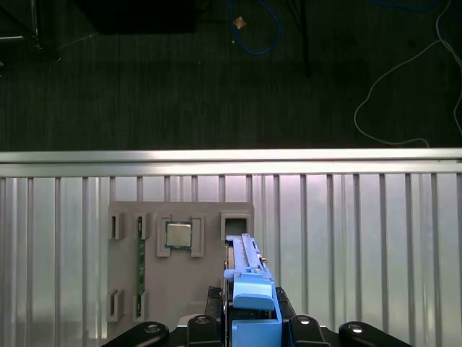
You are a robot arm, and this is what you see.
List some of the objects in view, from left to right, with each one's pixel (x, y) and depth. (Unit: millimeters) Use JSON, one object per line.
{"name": "green RAM module", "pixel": [140, 272], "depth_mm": 390}
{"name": "square computer processor chip", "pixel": [179, 234], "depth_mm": 391}

